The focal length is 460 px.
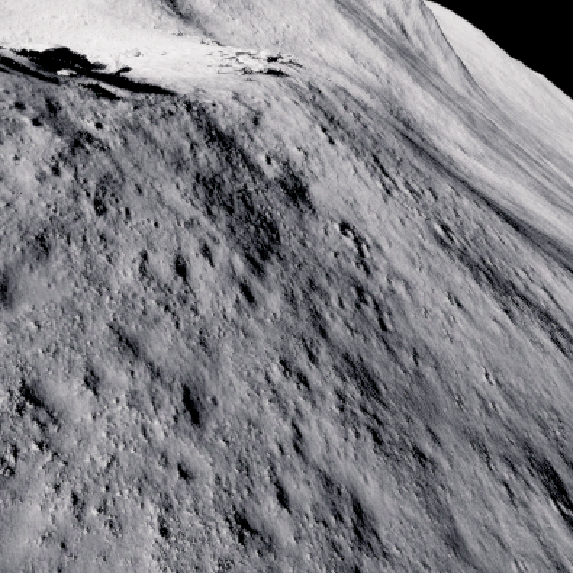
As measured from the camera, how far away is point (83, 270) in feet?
32.8

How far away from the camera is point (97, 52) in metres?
48.2

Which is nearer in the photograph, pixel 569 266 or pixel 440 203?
pixel 440 203

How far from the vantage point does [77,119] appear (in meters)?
14.5

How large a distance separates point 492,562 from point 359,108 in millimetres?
36789

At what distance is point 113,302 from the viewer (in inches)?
389

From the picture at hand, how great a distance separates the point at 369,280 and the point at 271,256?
4.55 metres

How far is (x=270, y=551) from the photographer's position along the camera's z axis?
8038mm

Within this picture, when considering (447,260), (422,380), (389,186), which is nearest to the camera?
(422,380)

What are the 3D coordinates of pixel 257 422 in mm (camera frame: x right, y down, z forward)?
(-615, 2805, 9860)

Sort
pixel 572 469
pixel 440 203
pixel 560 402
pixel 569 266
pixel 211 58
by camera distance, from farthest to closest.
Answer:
pixel 569 266
pixel 211 58
pixel 440 203
pixel 560 402
pixel 572 469

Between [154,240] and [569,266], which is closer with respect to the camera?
[154,240]

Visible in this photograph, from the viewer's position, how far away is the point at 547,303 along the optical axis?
2948 centimetres

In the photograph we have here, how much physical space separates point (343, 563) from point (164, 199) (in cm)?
1012

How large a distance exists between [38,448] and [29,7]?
2611 inches

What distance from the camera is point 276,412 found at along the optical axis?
10.4m

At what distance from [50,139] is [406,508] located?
12.9m

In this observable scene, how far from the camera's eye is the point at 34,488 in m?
6.70

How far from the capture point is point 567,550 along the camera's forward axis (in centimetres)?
1270

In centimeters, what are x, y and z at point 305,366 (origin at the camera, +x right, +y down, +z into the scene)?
(47, 200, 1205)

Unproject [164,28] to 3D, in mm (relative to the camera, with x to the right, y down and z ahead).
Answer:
(-15810, -33562, 57874)

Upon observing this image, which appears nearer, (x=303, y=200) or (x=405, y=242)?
(x=303, y=200)

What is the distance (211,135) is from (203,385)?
12158 mm
